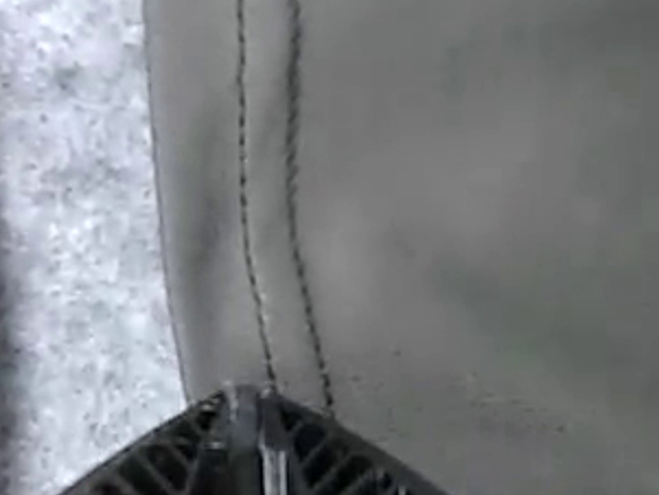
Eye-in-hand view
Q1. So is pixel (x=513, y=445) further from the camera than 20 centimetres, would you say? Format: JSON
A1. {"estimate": false}

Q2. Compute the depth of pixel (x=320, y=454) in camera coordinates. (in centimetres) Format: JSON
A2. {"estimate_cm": 11.2}

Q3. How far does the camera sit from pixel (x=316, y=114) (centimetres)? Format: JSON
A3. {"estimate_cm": 13.2}

